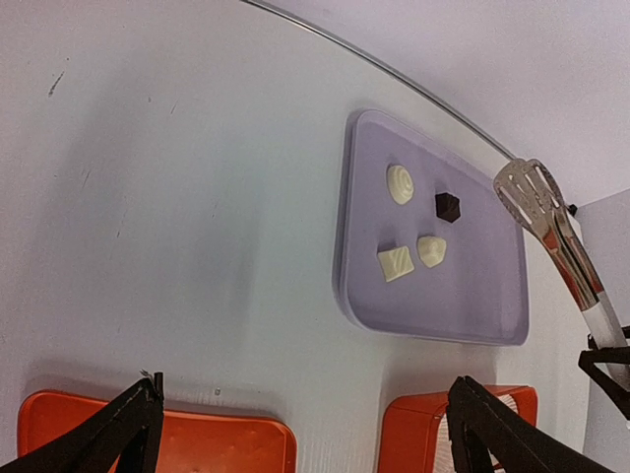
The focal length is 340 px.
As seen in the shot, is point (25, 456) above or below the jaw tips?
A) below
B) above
A) below
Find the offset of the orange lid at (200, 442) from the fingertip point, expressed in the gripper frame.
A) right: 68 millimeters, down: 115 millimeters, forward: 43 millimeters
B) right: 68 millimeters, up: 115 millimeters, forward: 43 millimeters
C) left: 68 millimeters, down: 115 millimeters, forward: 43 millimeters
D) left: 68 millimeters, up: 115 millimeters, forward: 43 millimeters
C) left: 68 millimeters, down: 115 millimeters, forward: 43 millimeters
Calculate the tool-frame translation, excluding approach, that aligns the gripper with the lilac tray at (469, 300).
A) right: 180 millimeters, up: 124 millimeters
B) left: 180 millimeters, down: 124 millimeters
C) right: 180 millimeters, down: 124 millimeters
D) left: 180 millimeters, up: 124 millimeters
C) right: 180 millimeters, down: 124 millimeters
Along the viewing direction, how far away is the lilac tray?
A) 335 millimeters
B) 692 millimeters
A) 335 millimeters
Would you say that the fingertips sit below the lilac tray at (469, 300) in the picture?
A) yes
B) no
A) yes
